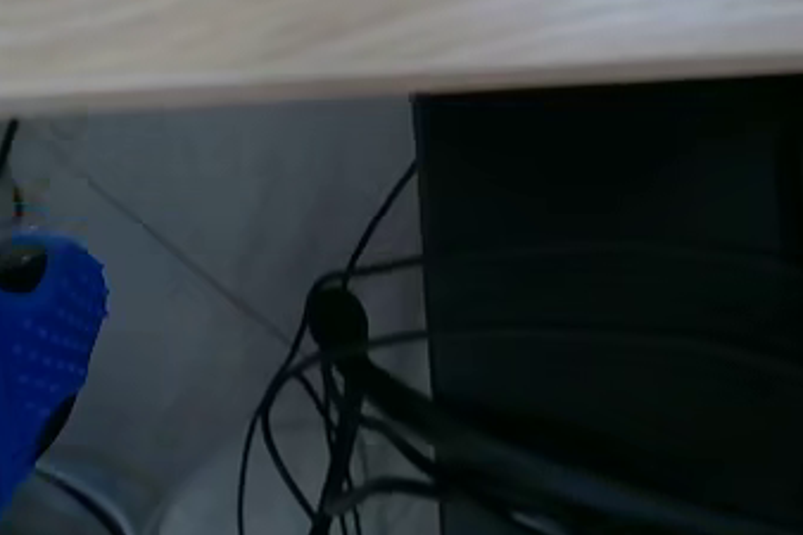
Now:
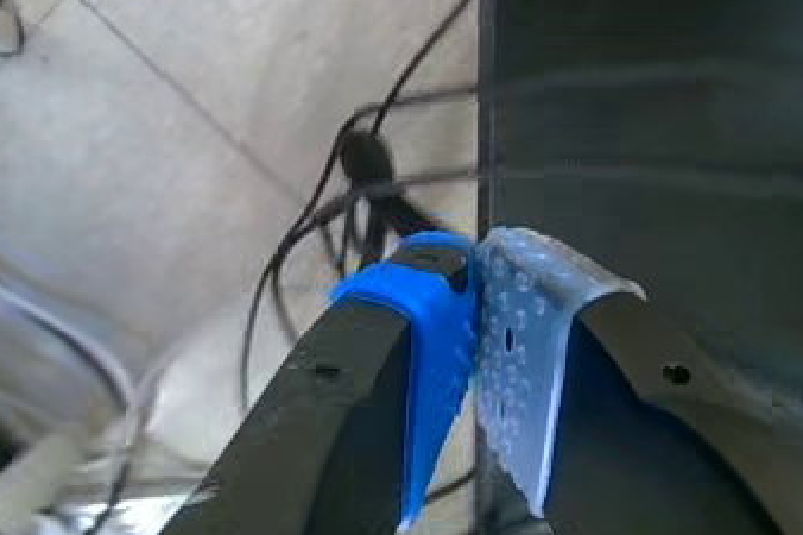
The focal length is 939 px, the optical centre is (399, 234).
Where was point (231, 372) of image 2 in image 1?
[230, 511]
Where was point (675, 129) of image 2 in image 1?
[592, 289]
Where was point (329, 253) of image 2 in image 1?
[312, 398]
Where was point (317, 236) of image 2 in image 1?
[297, 384]
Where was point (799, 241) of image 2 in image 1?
[710, 377]
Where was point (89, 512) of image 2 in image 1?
out of view
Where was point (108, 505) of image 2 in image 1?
out of view
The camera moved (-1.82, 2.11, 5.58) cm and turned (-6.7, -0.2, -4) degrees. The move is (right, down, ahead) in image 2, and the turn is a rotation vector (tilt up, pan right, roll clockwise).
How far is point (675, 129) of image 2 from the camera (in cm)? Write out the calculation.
Same point in image 1: (592, 289)
Lens distortion: small
Without the rotation = (592, 289) rotated by (6.7, 0.2, 4) degrees = (595, 193)
Shift in x = 595 - 675 = -80 px
Pixels from centre = 595 - 399 = 196 px
Depth = (focal length * move right - pixels from centre * move ahead) / shift = (939 * (-1.82) - 196 * 5.58) / (-80) = (-1708.98 - 1093.68) / (-80) = -2802.66 / (-80) = 35.0 cm
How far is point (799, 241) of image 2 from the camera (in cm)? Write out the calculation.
Same point in image 1: (710, 377)
Lens distortion: small
Without the rotation = (710, 377) rotated by (6.7, 0.2, 4) degrees = (703, 287)
Shift in x = 703 - 799 = -96 px
Pixels from centre = 703 - 399 = 304 px
Depth = (focal length * move right - pixels from centre * move ahead) / shift = (939 * (-1.82) - 304 * 5.58) / (-96) = (-1708.98 - 1696.32) / (-96) = -3405.3 / (-96) = 35.5 cm
